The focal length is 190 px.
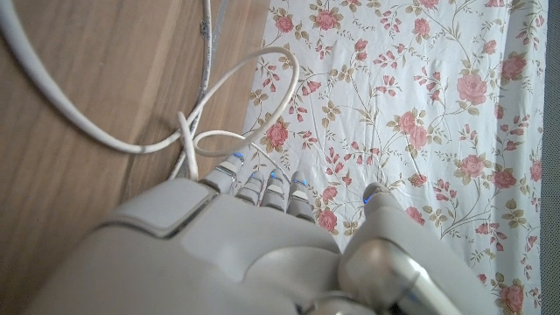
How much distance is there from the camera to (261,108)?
0.513 metres

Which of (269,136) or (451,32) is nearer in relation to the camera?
(269,136)

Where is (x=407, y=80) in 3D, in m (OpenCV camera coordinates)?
(0.347, -0.216, 0.545)

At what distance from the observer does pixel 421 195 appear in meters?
0.521

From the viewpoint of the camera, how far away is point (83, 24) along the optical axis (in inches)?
3.57

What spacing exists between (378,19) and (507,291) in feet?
2.497

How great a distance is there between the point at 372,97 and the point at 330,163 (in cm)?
20.7

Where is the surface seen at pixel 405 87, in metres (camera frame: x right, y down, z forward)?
(0.341, -0.197, 0.543)

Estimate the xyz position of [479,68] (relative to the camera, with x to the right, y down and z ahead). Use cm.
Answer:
(55.3, -24.9, 54.7)

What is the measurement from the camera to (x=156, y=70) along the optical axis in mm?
144

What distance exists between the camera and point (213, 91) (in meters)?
0.245

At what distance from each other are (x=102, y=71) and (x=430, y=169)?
653 millimetres

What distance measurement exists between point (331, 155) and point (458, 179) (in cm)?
35.1

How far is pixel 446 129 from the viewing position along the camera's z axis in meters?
0.536

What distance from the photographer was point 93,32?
0.096 m

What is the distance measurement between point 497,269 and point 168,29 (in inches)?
32.98

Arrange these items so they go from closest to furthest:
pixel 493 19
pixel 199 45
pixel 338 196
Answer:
pixel 199 45, pixel 338 196, pixel 493 19

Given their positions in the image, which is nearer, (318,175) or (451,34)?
(318,175)

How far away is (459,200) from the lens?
520 mm

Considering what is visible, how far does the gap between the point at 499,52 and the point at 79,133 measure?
2.938 ft

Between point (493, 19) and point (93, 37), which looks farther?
point (493, 19)

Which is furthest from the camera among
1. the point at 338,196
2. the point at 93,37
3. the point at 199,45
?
the point at 338,196

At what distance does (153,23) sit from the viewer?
13.2 cm
